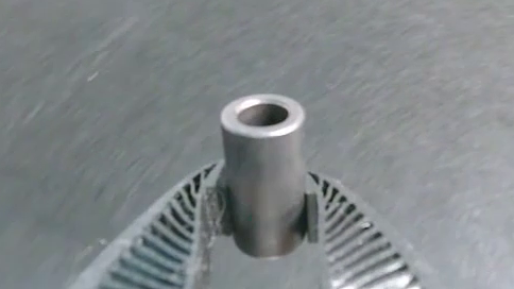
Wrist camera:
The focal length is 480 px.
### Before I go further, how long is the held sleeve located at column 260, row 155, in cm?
4.1cm

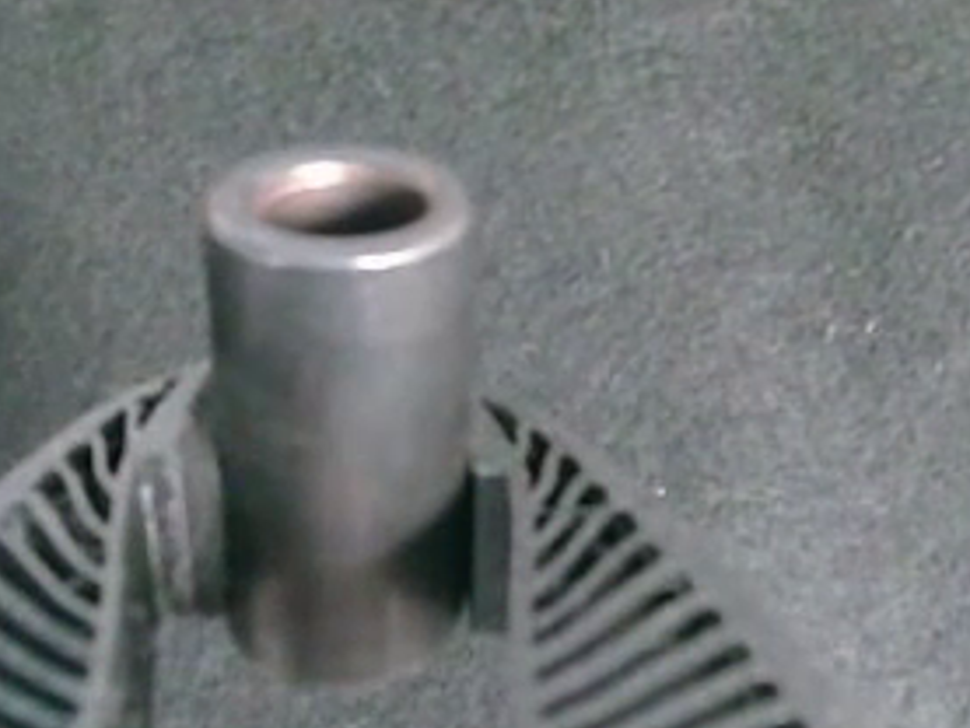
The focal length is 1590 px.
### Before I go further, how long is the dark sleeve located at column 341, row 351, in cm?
4.2cm

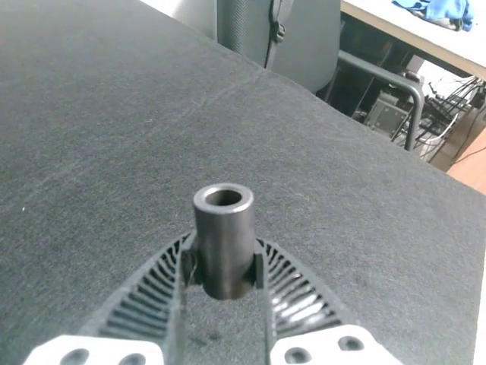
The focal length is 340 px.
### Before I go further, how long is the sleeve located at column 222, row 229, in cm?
4.0cm

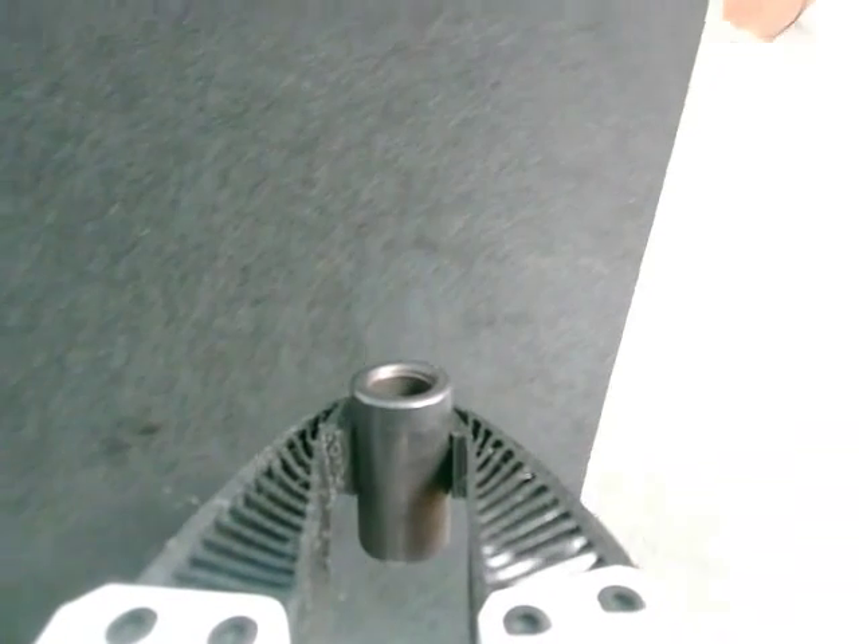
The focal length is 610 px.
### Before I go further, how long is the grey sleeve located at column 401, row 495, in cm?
4.2cm

